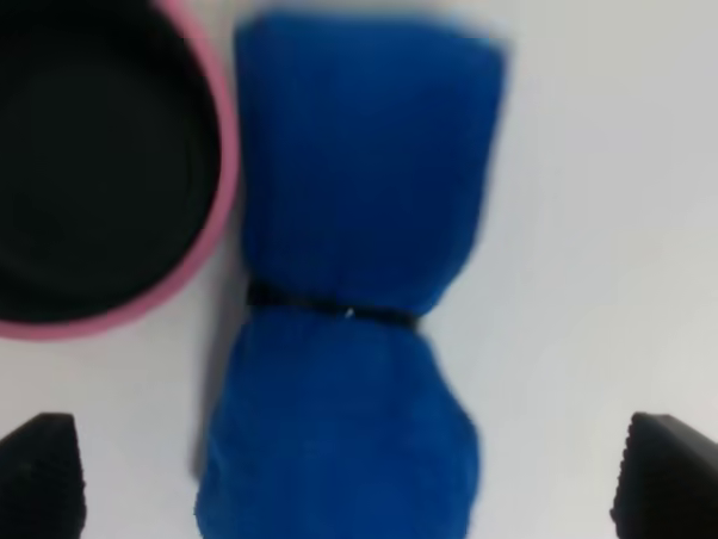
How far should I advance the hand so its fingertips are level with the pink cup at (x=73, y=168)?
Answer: 10.3 centimeters forward.
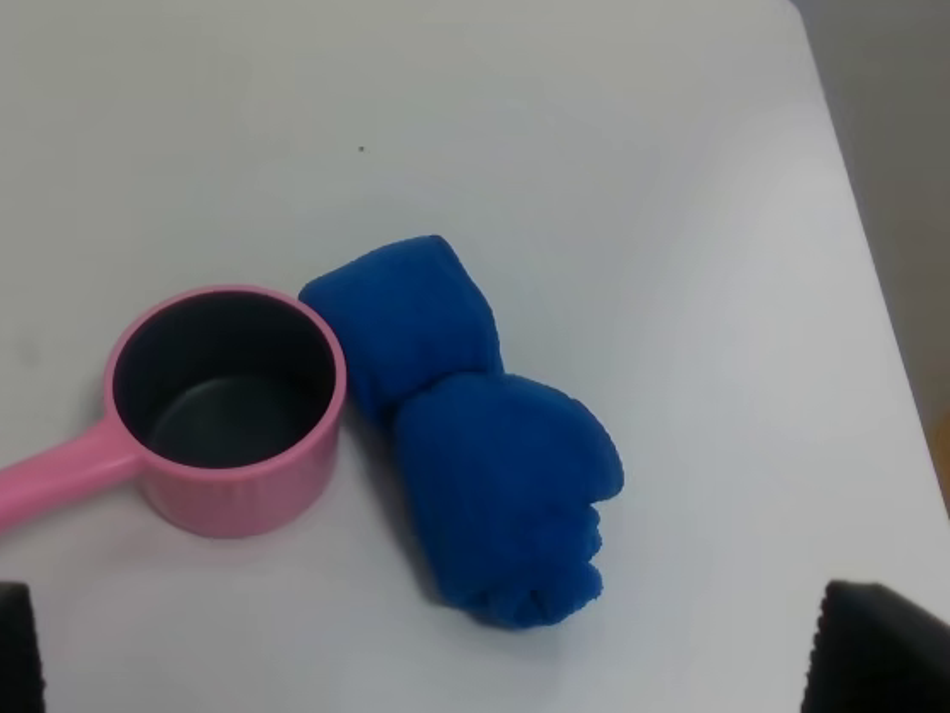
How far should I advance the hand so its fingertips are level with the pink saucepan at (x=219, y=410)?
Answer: 29.0 centimeters forward.
